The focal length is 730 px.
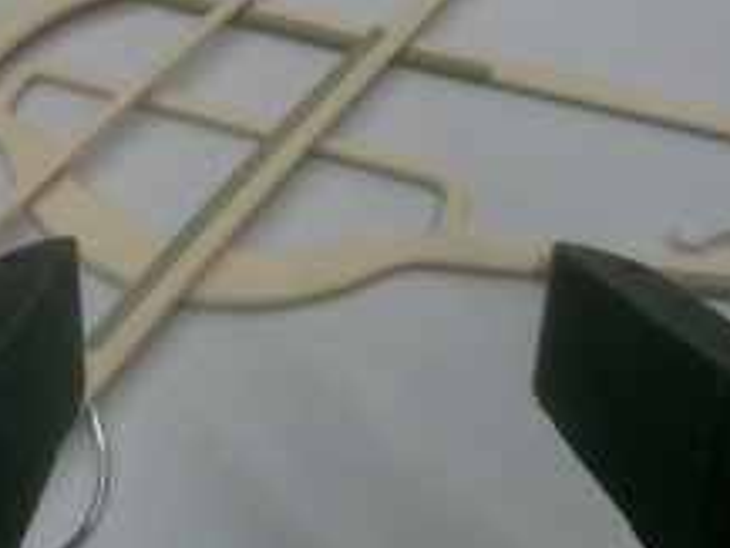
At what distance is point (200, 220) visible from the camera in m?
0.21

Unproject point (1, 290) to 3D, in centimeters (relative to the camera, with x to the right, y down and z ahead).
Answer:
(-4.2, 0.2, 7.9)

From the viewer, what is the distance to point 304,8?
0.877ft

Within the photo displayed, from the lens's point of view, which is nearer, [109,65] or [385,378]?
[385,378]

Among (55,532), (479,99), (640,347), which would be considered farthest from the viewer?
(479,99)

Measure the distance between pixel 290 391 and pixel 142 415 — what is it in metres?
0.04

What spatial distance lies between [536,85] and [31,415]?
0.722 feet

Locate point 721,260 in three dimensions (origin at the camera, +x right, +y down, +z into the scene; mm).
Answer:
(101, -4, 229)

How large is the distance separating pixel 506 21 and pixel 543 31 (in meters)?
0.01

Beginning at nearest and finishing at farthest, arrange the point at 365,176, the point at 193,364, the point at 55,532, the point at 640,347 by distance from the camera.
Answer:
1. the point at 640,347
2. the point at 55,532
3. the point at 193,364
4. the point at 365,176

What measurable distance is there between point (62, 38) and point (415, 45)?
12.6cm

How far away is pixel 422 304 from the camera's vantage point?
0.21 metres

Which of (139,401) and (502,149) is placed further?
(502,149)

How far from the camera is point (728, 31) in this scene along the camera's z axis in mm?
289

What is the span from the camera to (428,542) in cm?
17.8

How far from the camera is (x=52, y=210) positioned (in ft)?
0.68

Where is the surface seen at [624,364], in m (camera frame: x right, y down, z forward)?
(0.029, 0.010, 0.089)

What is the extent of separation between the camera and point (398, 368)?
0.654 ft

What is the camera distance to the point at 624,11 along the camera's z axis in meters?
0.29

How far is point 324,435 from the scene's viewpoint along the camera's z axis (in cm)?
18.7

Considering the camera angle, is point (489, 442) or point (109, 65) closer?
point (489, 442)

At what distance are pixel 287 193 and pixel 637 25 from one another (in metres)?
0.15

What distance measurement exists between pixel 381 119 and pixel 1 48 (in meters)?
0.13
